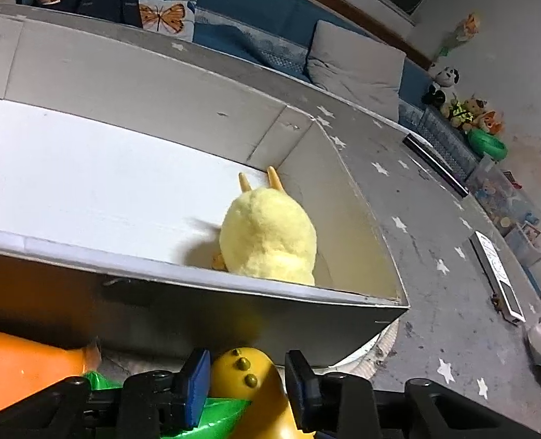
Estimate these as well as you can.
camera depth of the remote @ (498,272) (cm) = 48.0
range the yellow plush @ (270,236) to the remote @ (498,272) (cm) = 43.7
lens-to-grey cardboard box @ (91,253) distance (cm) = 11.5
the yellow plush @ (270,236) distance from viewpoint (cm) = 19.7
